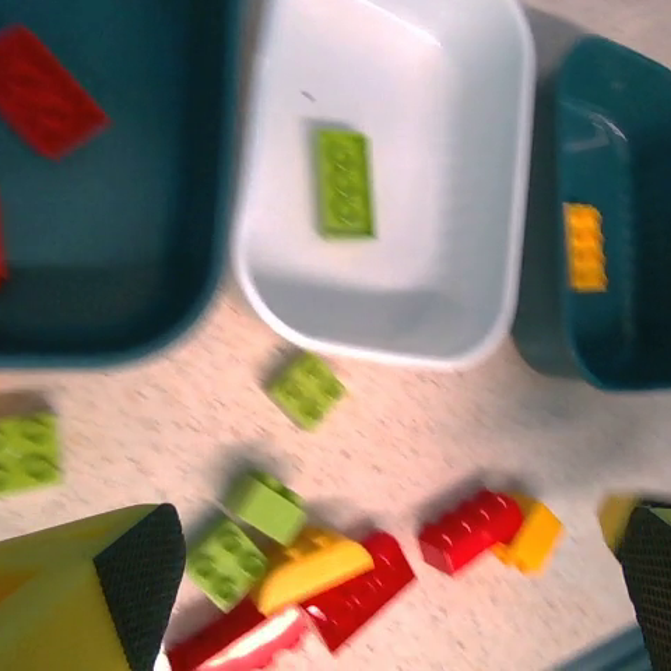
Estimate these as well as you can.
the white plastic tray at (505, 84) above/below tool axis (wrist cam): up 6 centimeters
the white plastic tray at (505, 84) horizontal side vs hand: right
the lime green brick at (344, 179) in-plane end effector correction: left 4 centimeters and up 1 centimeter
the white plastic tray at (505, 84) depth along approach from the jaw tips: 31 centimeters
